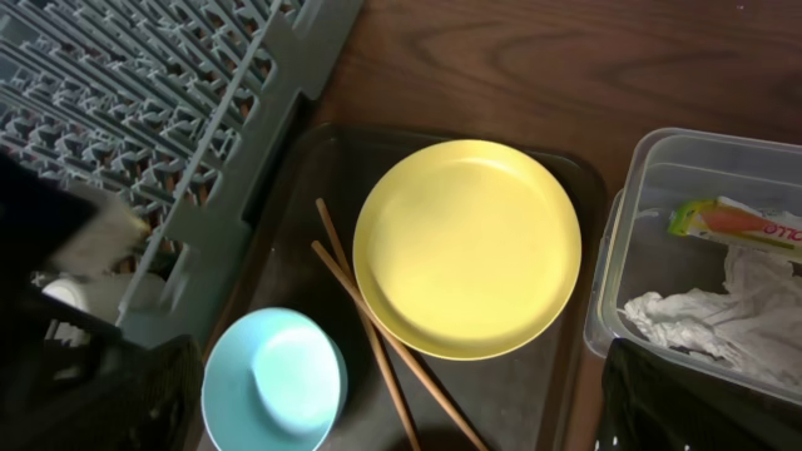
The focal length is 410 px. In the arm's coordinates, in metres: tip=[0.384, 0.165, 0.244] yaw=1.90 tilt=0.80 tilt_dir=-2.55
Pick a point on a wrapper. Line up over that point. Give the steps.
Wrapper: pixel (739, 224)
Where the gripper would land: (482, 369)
Gap right in the picture ≈ 0.187 m
Gap up in the picture ≈ 0.096 m
Picture right, in the arm's axes = (cos(yaw), sin(yaw)) = (cos(1.90), sin(1.90)) = (-0.323, 0.946)
Picture up, in the arm's axes = (-sin(yaw), cos(yaw)) = (-0.946, -0.323)
Move = gap right × picture right + gap up × picture up = 0.187 × (-0.323, 0.946) + 0.096 × (-0.946, -0.323) = (-0.151, 0.146) m
New position = tip + move = (0.384, 0.165) + (-0.151, 0.146) = (0.233, 0.311) m
Length of the move = √((-0.151)² + 0.146²) = 0.210 m
Already lined up (within 0.02 m)? 0.210 ≥ 0.02, so no
